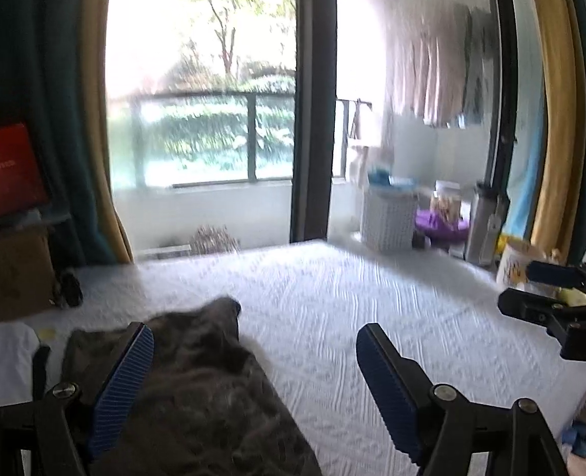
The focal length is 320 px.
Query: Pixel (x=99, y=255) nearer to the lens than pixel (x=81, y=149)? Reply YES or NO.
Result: NO
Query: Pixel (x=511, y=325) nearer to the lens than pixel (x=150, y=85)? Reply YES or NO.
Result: YES
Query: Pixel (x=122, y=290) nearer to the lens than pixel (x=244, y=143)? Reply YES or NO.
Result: YES
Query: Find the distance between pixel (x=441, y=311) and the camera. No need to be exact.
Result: about 459 mm
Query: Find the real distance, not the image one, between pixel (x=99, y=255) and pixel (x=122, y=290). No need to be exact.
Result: about 103 mm
